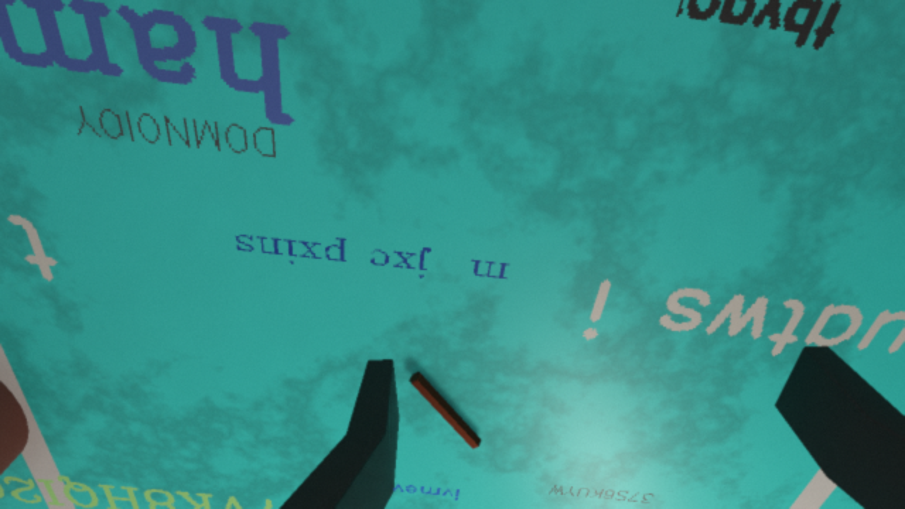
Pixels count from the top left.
[request] left or right of the gripper, the driver bit? Tell me briefly.
[reply] Left for the driver bit.
[request] Along the gripper's axis, how far is the driver bit ahead of the jaws? Use centimetres. Tell me briefly.
[reply] 5.0 cm more.
[request] Left or right of the gripper: point <658, 236>? Tell me briefly.
[reply] Right, no doubt.
[request] Left or right of the claw is point <328, 50>? Tell me briefly.
[reply] Should be left.
[request] how far is point <328, 50> in front of gripper along the direction its pointing
Use centimetres. Tell me briefly.
[reply] 6.2 cm forward.
[request] What's the forward offset of point <549, 342> from the fingertips along the tool axis? Use centimetres. Tell me briefly.
[reply] About 5.5 cm.
[request] Determine whether the gripper is lined up with point <549, 342> to a tolerance of 2 cm. Reply YES or NO.
[reply] NO
